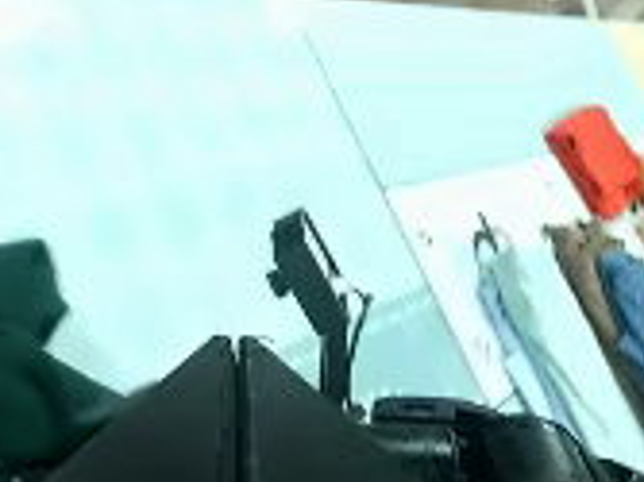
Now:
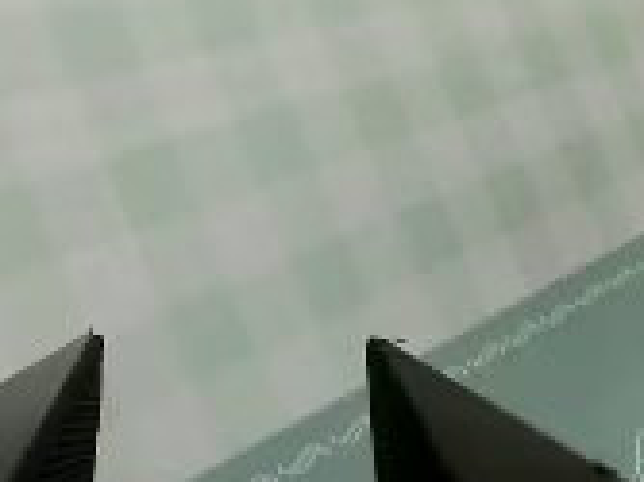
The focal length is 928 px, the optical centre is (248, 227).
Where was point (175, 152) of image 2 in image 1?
out of view
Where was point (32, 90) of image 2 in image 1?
out of view
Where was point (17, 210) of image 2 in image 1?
out of view
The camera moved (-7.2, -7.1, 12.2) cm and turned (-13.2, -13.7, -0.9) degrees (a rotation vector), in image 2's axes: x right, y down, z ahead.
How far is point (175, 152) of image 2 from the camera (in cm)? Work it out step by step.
In image 1: out of view, so can't triangulate
Depth by eye ≈ 45.4 cm
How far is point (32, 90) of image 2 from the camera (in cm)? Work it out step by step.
In image 1: out of view, so can't triangulate
Depth by eye ≈ 42.3 cm
